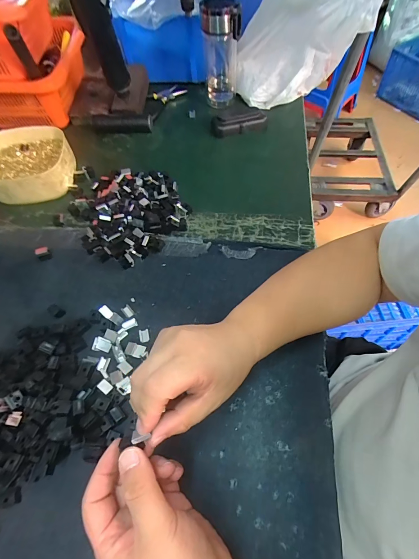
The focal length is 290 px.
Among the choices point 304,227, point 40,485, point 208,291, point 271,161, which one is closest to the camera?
point 40,485

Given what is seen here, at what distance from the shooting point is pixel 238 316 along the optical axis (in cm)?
30.5

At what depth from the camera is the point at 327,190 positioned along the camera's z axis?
1.329 metres

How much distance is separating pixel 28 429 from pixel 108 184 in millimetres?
390

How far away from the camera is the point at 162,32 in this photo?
0.642 m

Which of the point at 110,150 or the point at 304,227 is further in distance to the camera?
the point at 110,150

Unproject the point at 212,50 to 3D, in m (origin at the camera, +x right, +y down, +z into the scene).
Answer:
(0.010, -0.452, 0.641)

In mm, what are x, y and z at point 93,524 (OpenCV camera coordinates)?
(-85, 181, 202)

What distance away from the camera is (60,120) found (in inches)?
25.47

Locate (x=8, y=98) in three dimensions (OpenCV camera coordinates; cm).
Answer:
(-36.2, -32.3, 60.2)

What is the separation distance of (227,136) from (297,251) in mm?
294

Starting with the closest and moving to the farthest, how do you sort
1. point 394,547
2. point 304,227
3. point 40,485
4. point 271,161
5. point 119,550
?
1. point 119,550
2. point 394,547
3. point 40,485
4. point 304,227
5. point 271,161

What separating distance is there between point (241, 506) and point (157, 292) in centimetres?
27.3

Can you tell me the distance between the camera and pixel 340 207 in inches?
58.64

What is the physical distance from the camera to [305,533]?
0.805 feet

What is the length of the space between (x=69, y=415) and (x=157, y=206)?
31.8 cm

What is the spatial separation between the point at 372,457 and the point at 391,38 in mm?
2716

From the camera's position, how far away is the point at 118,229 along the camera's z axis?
46.4cm

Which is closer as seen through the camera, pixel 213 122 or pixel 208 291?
pixel 208 291

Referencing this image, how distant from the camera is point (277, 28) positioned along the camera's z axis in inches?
23.48

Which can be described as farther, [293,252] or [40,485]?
[293,252]

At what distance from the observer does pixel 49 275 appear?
44.4 centimetres

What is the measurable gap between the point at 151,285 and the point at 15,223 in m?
0.275
